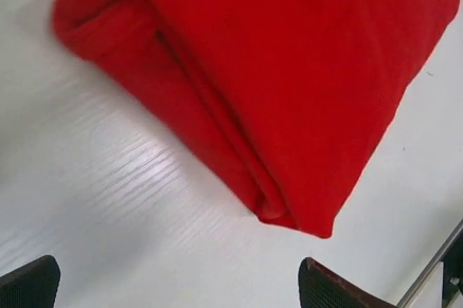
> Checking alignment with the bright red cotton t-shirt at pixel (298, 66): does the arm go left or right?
right
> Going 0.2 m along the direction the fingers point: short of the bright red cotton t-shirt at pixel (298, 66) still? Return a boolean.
false
